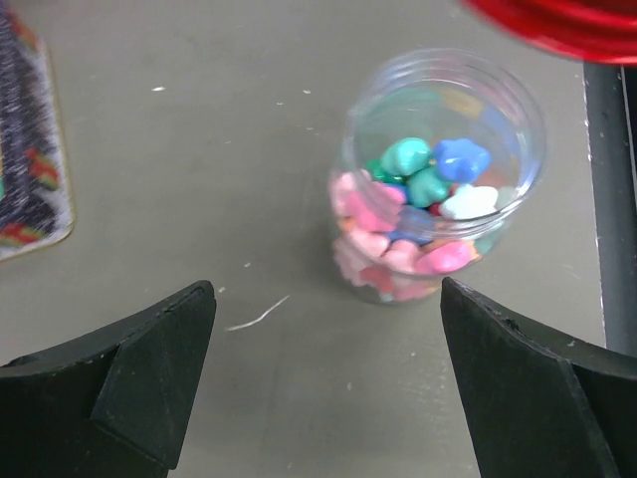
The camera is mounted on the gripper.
[request] Lateral shift needed to align the end effector with the jar near (x=394, y=249)? Tell me briefly.
[reply] 3.0 centimetres right, more or less.
[request] I need the approach-axis distance from the fingertips to the jar near (x=394, y=249). Tell me briefly.
[reply] Around 2.5 centimetres to go.
